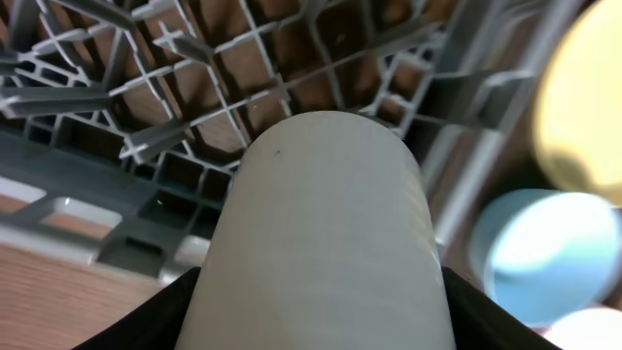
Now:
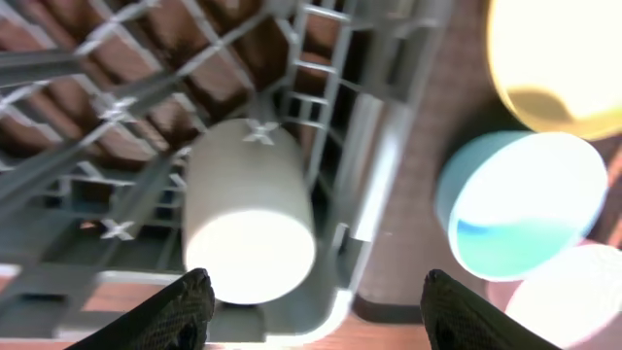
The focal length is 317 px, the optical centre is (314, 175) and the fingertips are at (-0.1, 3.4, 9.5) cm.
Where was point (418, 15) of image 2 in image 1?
[518, 68]
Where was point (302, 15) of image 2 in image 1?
[395, 60]
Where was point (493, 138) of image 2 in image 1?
[527, 192]
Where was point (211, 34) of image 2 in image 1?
[326, 56]
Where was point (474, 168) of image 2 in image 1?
[508, 219]
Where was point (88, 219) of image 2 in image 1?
[167, 193]
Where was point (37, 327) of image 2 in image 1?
[144, 266]
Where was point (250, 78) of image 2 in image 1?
[343, 99]
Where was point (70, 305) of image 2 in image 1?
[166, 257]
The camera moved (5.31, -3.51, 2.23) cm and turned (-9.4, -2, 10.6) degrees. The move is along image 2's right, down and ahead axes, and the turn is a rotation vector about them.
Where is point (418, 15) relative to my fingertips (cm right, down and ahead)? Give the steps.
Match in image 1: (518, 68)
Lens distortion: small
With the camera's turn undone = (518, 68) rotated by (9.4, 2, -10.6) degrees = (521, -39)
Parallax in x = 521 - 418 = 103 px
Pixels from centre = 521 - 314 = 207 px
Depth = (focal length * move right - pixels from centre * move ahead) / parallax = (317 * 5.31 - 207 * 2.23) / 103 = (1683.27 - 461.61) / 103 = 1221.66 / 103 = 11.9 cm
Right of the camera = (x - centre x) * depth / focal length = (418 - 314) * 11.9 / 317 = 3.9 cm
Down from the camera = (y - centre y) * depth / focal length = (15 - 175) * 11.9 / 317 = -6.0 cm
From the fingertips = (right, down, depth) - fingertips = (3.9, -6.0, 11.9) - (-0.1, 3.4, 9.5) = (4.0, -9.4, 2.4) cm
Between the fingers? no
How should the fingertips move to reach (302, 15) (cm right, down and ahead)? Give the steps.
Match in image 1: (395, 60)
Lens distortion: small
With the camera's turn undone = (395, 60) rotated by (9.4, 2, -10.6) degrees = (384, -20)
Parallax in x = 384 - 302 = 82 px
Pixels from centre = 384 - 314 = 70 px
Depth = (focal length * move right - pixels from centre * move ahead) / parallax = (317 * 5.31 - 70 * 2.23) / 82 = (1683.27 - 156.1) / 82 = 1527.17 / 82 = 18.6 cm
Right of the camera: about -0.7 cm
Down from the camera: about -9.6 cm
From the fingertips = (right, down, depth) - fingertips = (-0.7, -9.6, 18.6) - (-0.1, 3.4, 9.5) = (-0.6, -13.0, 9.1) cm
Between the fingers? no
